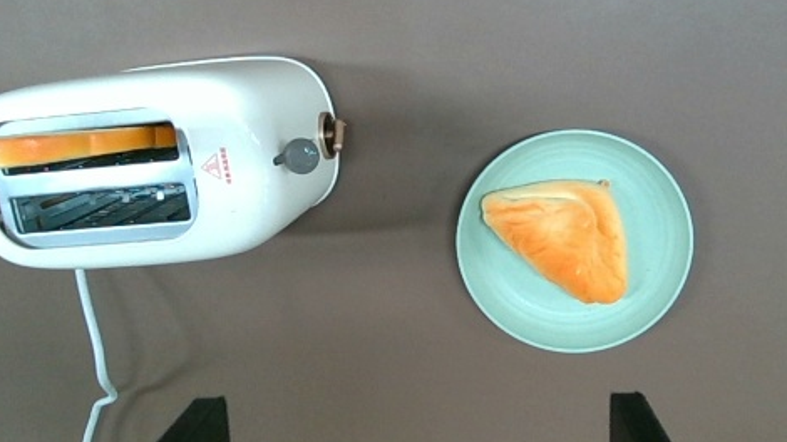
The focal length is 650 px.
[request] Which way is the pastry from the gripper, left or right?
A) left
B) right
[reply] B
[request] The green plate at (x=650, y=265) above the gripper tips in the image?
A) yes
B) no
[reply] A
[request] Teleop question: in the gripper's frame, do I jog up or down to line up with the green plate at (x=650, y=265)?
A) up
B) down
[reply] B
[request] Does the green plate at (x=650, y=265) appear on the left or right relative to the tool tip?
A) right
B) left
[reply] A
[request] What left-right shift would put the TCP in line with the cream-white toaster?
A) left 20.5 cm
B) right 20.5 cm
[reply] A
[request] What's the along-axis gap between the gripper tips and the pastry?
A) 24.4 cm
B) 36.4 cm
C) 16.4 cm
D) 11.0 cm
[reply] B
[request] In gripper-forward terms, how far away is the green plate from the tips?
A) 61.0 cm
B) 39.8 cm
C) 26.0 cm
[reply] B
